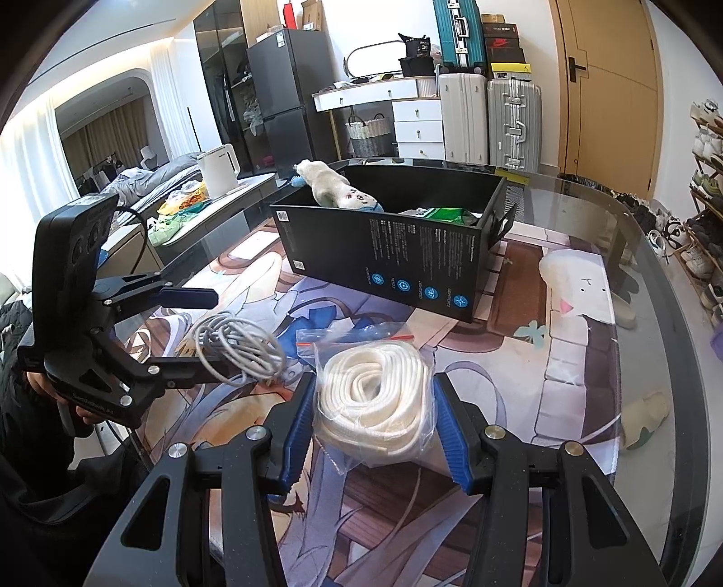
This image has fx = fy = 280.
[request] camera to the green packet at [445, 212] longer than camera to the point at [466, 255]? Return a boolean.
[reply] True
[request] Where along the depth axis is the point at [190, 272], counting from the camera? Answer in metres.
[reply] It's about 0.322 metres away.
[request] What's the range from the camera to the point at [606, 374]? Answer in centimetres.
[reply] Around 13.7 centimetres.
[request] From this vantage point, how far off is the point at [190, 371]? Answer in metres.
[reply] The depth is 0.137 metres.
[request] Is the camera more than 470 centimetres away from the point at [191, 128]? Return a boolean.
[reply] False
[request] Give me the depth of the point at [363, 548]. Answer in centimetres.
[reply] It's about 9.6 centimetres away.
